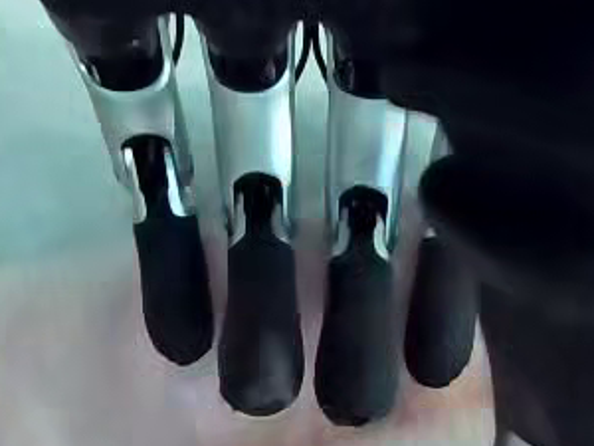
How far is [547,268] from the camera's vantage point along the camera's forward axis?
55 millimetres

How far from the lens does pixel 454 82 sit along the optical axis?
0.056 meters

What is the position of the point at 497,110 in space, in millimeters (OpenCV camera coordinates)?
(19, -10, 55)

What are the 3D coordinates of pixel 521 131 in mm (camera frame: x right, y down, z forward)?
(21, -8, 54)

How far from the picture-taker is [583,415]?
5.6 centimetres

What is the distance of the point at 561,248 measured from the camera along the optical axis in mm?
54

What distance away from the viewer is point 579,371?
0.056 meters

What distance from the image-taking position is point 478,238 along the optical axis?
0.061 m

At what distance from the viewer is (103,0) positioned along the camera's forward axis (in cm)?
7.9

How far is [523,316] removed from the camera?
0.061 meters

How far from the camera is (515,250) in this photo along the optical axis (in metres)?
0.057
